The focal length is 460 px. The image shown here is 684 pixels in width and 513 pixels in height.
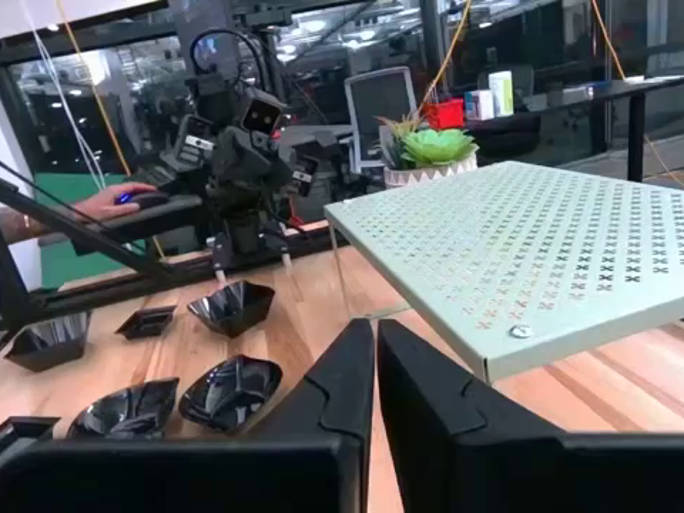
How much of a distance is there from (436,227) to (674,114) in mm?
4281

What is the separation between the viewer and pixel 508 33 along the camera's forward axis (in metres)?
3.128

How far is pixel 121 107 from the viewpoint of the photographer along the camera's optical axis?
8.792 ft

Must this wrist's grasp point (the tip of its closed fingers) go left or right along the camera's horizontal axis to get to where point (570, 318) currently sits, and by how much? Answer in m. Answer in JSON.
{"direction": "right", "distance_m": 0.089}

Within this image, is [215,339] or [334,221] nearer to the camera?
[334,221]

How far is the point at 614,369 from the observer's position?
1.176ft

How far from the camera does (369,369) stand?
3.08 inches

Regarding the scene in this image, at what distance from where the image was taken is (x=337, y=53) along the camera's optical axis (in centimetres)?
296.5

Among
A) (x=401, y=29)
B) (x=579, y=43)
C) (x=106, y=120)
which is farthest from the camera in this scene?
(x=579, y=43)

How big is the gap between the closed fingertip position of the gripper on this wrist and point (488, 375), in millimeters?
93

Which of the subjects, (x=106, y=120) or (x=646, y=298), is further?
(x=106, y=120)

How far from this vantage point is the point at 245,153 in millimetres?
534

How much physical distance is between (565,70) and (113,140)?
3.081 meters

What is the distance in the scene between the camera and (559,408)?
0.332 m

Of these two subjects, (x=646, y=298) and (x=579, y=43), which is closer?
(x=646, y=298)

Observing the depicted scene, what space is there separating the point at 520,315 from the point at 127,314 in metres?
0.570

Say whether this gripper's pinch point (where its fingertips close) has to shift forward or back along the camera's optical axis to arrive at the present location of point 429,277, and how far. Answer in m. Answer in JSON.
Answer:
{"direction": "forward", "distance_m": 0.149}

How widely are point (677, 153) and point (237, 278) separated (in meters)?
3.740

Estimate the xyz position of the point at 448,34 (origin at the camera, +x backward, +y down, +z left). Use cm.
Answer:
(-305.5, -146.8, -70.1)

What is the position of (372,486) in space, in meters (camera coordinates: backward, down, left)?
(-0.300, 0.150, -0.020)

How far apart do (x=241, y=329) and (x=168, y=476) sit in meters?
0.507

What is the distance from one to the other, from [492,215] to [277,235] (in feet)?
1.537

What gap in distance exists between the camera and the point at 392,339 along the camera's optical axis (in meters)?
0.091

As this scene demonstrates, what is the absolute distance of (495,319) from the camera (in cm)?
20.7

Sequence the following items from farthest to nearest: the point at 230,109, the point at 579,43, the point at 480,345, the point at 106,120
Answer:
the point at 579,43, the point at 106,120, the point at 230,109, the point at 480,345

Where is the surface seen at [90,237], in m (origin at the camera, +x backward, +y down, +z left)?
(-0.679, -0.029, 0.378)

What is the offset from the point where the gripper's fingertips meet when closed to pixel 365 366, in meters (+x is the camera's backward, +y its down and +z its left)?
(0.031, 0.000, 0.004)
